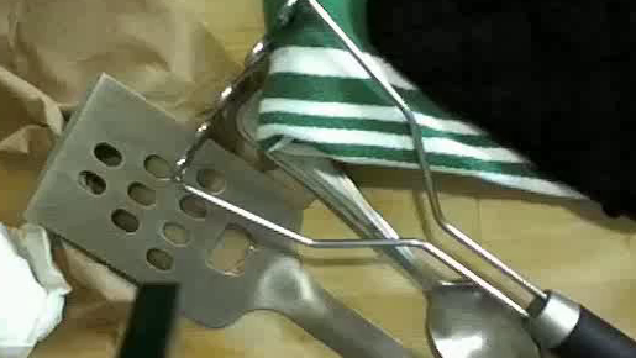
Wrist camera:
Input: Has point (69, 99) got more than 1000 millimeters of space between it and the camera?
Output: nope
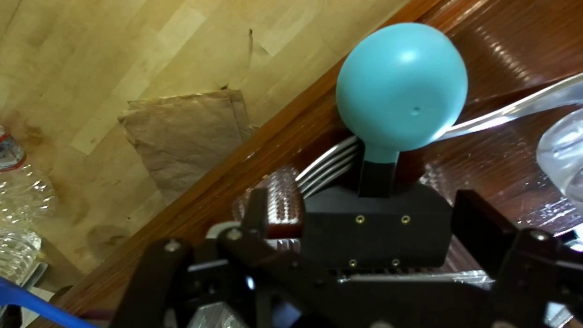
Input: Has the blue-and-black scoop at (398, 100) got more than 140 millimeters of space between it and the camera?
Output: yep
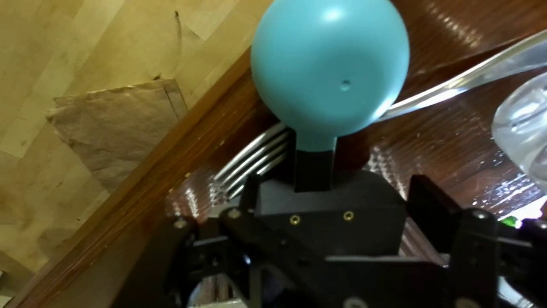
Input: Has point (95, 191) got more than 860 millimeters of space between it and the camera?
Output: nope
